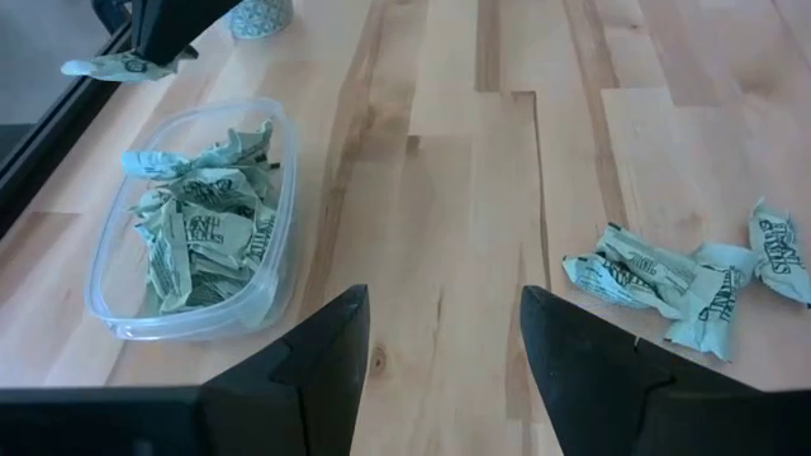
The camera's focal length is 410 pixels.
Q1. If the white patterned cup were dragged vertically to the bottom of the photo, would the bottom-left quarter contain it?
1: yes
2: no
A1. 1: yes

Q2. After giving the photo a quarter turn to the left, is the gripper below or above the white patterned cup?
1: below
2: above
A2. 2: above

